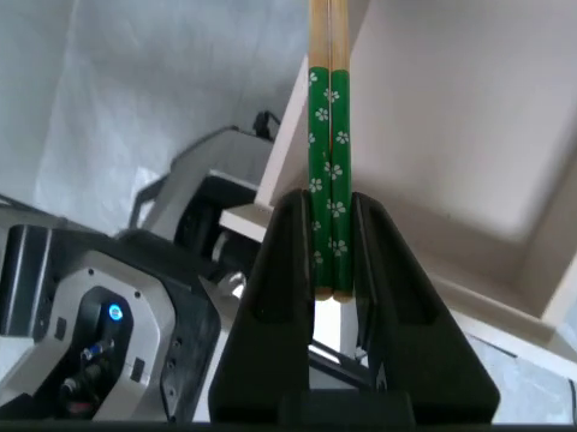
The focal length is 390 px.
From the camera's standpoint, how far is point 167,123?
105.7cm

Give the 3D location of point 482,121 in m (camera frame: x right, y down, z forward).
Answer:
(0.258, -0.125, 0.511)

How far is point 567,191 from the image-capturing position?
459mm

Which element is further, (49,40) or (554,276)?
(49,40)

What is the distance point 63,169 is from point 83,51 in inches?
13.98

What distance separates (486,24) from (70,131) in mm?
1126

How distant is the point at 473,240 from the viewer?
0.538 meters

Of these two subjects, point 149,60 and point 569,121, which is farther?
point 149,60

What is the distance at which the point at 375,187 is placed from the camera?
1.839ft

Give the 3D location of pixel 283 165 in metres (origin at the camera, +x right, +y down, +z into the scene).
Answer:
(-0.006, -0.060, 0.464)

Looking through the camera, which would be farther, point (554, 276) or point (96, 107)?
point (96, 107)

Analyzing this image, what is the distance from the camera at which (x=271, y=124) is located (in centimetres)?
96.5

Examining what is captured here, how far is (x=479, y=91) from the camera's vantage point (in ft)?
1.662

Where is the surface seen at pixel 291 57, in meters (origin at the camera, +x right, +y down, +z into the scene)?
(0.008, -0.376, 0.925)

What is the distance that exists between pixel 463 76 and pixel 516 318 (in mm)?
312

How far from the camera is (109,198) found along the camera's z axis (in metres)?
1.170

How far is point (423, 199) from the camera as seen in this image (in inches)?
21.52

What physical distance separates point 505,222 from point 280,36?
669mm

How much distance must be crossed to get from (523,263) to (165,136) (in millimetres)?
894

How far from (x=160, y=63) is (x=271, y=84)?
1.050 ft

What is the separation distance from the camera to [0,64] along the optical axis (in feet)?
3.260
